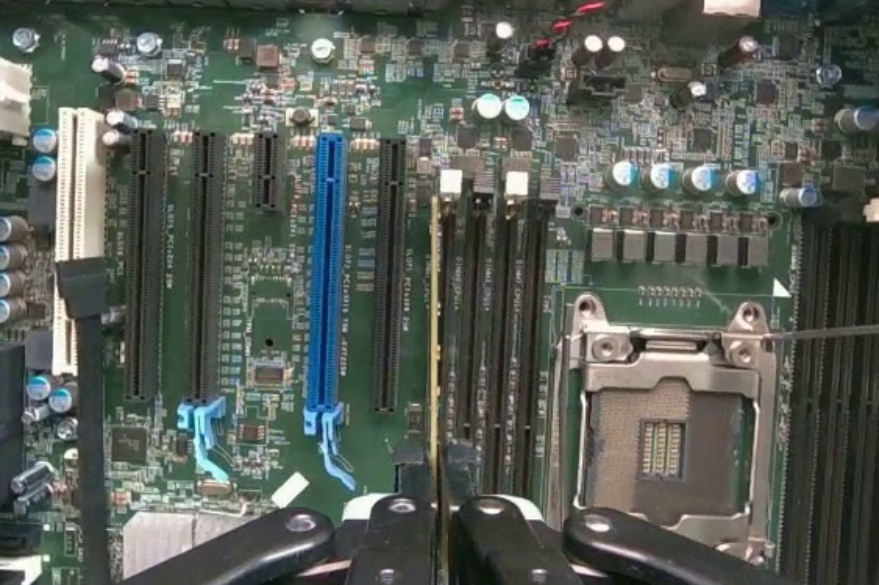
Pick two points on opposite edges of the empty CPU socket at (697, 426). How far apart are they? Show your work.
True span ≈ 6.6 cm
Opposite edges: (582, 420), (771, 430)
Apparent span = √((771 − 582)² + (430 − 420)²) = 189 px
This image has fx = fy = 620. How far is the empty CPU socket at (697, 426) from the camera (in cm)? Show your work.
Distance from the camera = focal length × true span / apparent span = 620 × 6.6 / 189 = 21.7 cm
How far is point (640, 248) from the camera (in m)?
0.202
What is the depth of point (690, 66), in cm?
20.7
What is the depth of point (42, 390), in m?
0.201
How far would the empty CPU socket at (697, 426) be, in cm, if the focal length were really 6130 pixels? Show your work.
Distance from the camera = focal length × true span / apparent span = 6130 × 6.6 / 189 = 214.1 cm
